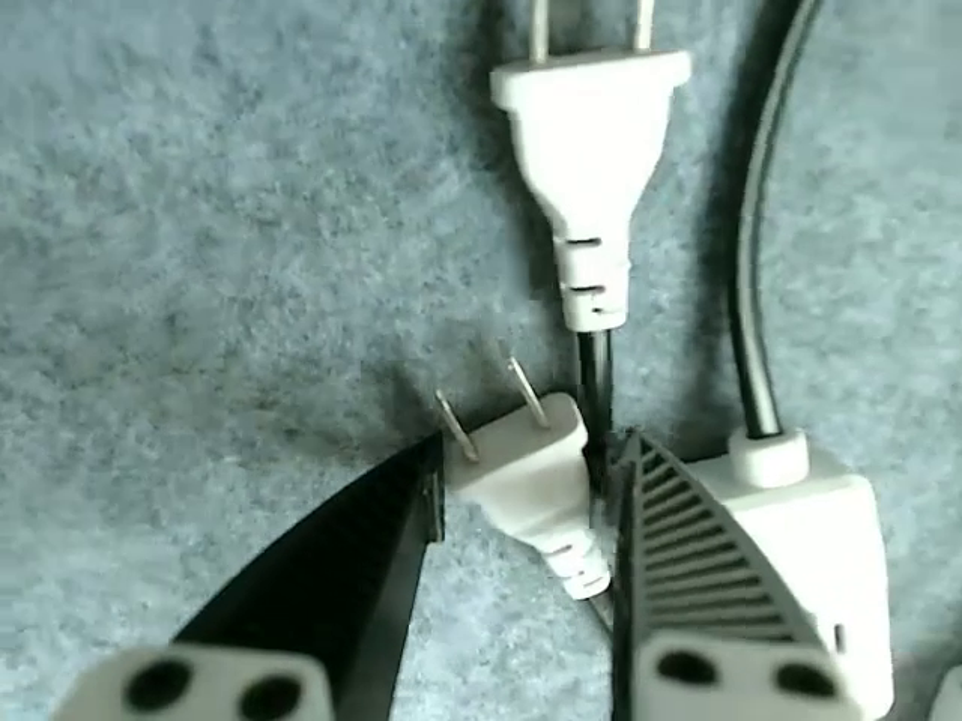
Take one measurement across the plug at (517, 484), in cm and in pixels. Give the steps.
True size ≈ 2.2 cm
Edges: (456, 494), (587, 473)
Size in pixels = √((587 - 456)² + (494 - 473)²) = 133 px
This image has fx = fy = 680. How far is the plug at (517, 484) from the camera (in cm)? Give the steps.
Distance from the camera = focal length · true size / size in pixels = 680 · 2.2 / 133 = 11.2 cm
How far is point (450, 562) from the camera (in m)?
0.129
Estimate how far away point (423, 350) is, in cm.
11.1
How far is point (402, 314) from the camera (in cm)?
10.8
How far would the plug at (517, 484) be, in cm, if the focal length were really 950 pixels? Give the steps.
Distance from the camera = focal length · true size / size in pixels = 950 · 2.2 / 133 = 15.7 cm
